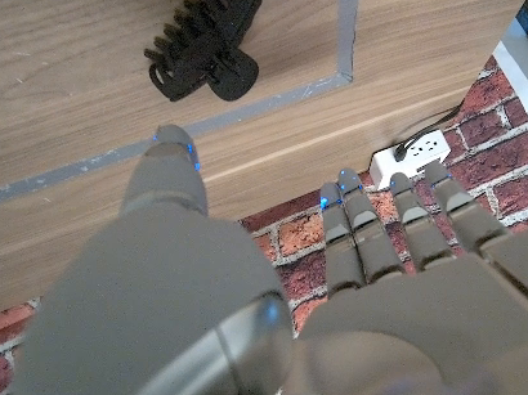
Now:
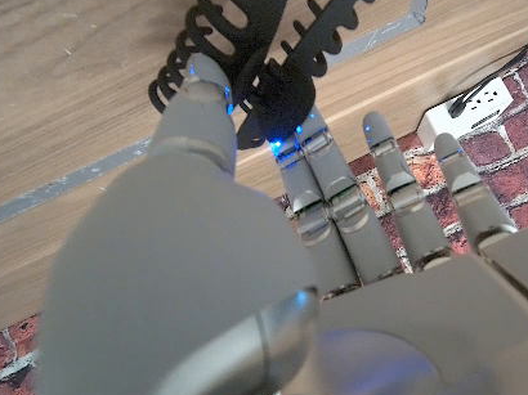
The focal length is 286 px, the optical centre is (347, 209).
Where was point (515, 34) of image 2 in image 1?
[444, 96]
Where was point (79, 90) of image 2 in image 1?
[28, 111]
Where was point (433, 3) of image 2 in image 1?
[358, 67]
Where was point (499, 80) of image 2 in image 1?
[438, 132]
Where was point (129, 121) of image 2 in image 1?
[76, 140]
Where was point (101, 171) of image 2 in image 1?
[46, 183]
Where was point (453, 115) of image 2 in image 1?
[397, 159]
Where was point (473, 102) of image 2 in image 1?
[415, 149]
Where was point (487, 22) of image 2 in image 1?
[414, 85]
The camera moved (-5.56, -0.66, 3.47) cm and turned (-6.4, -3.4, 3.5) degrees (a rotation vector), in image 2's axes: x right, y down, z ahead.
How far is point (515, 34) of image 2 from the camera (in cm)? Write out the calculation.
Same point in image 1: (444, 96)
Lens distortion: small, but non-square pixels can throw off triangulation
Estimated depth: about 37.0 cm
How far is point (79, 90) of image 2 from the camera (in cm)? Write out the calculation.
Same point in image 1: (28, 111)
Lens distortion: small, but non-square pixels can throw off triangulation
Estimated depth: about 18.1 cm
